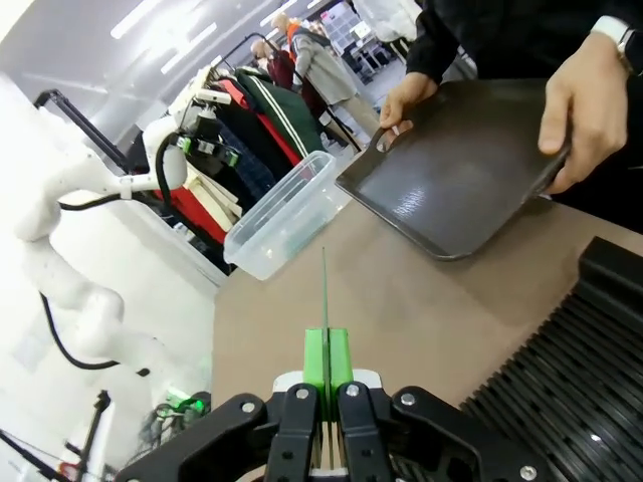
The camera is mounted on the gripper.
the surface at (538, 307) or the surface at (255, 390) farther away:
the surface at (255, 390)
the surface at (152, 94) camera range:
5.0 m
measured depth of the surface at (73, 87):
2.6 m
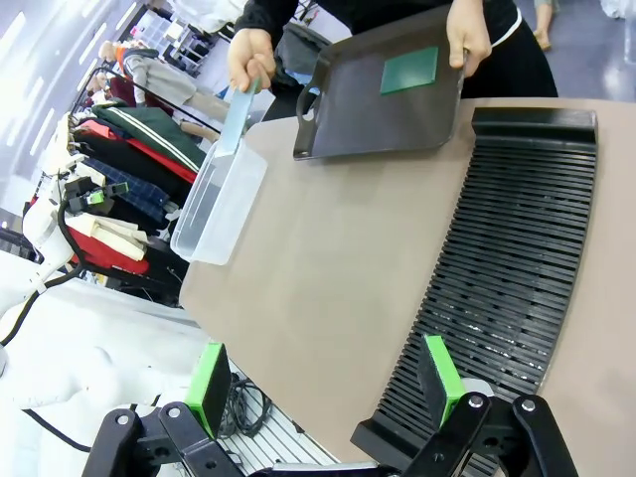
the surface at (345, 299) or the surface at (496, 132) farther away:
the surface at (345, 299)
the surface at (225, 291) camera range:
0.9 m
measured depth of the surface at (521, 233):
0.4 m
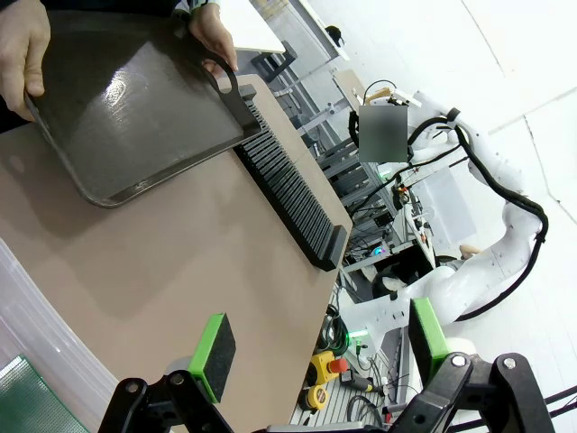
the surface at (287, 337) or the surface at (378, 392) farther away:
the surface at (378, 392)
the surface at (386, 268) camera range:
3.4 m
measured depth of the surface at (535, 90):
3.0 m
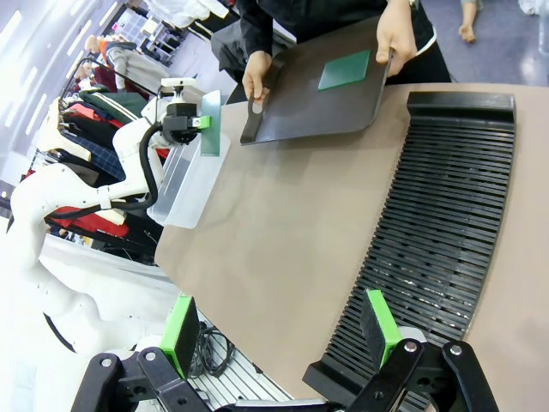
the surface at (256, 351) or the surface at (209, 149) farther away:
the surface at (209, 149)
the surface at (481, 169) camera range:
0.4 m
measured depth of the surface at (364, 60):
0.5 m
